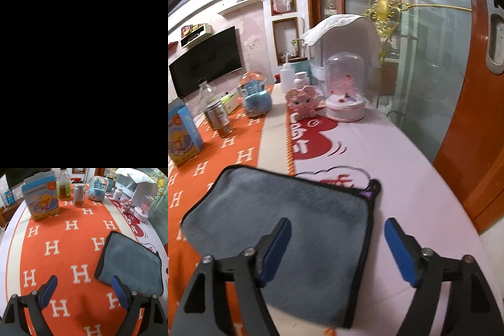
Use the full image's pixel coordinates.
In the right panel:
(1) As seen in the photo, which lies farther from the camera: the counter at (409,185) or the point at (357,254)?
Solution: counter at (409,185)
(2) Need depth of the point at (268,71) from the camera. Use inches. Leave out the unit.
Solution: 62.5
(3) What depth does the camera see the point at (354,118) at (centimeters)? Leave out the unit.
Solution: 38.5
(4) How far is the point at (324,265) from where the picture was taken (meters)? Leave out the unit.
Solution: 0.160
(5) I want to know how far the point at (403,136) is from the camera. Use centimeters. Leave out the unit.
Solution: 34.4
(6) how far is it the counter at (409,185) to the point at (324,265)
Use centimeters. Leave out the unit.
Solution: 18.1
